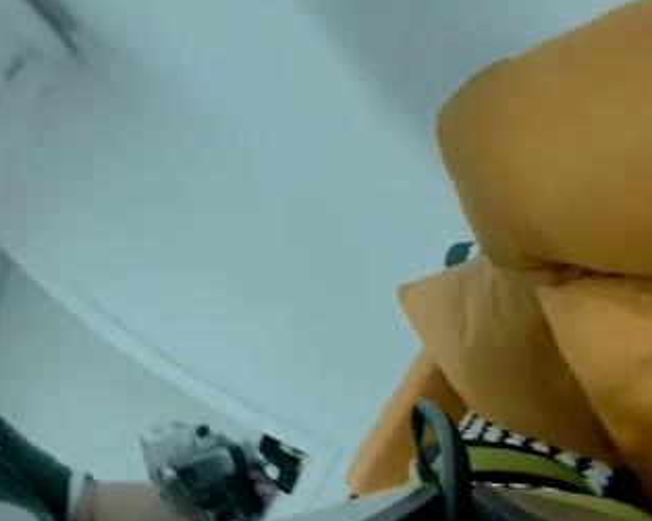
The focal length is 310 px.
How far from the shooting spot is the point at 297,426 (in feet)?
4.623

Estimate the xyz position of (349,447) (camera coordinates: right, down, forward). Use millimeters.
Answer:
(61, 899, 1395)

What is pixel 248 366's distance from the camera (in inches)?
55.27

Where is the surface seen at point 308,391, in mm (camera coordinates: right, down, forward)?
(-106, 577, 1395)

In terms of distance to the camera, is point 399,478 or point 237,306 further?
point 237,306

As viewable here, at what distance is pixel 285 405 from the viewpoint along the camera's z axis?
4.611 feet

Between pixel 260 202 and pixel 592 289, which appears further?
pixel 260 202

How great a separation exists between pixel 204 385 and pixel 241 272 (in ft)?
1.774

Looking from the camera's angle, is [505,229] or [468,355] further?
[468,355]

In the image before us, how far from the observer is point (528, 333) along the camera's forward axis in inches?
10.00

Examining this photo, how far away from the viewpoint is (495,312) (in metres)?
0.316

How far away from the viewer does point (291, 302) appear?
1.394 metres

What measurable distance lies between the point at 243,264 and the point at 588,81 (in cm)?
137.1

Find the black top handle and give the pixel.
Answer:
(443,436)

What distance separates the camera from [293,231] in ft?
4.268

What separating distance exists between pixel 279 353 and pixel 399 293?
0.878 m

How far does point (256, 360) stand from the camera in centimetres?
140.3

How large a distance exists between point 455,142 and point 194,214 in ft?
4.401
